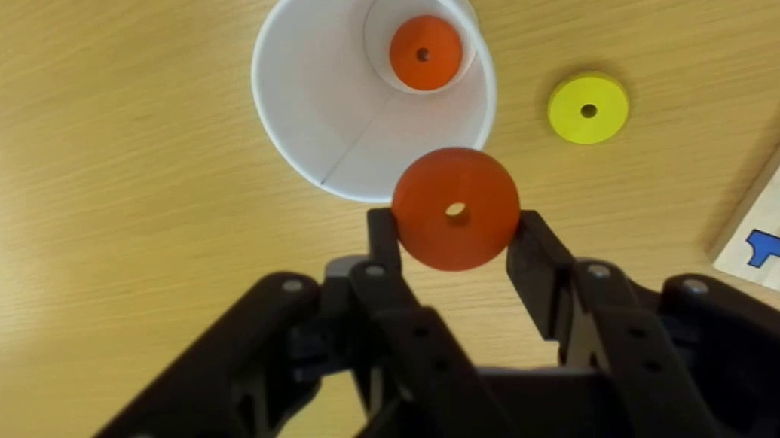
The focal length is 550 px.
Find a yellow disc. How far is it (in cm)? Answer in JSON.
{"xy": [570, 107], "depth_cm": 27.5}
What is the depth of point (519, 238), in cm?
16.0
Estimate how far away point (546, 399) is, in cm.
9.0
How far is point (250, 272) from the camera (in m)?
0.397
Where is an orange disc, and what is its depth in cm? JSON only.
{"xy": [456, 186], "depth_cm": 16.0}
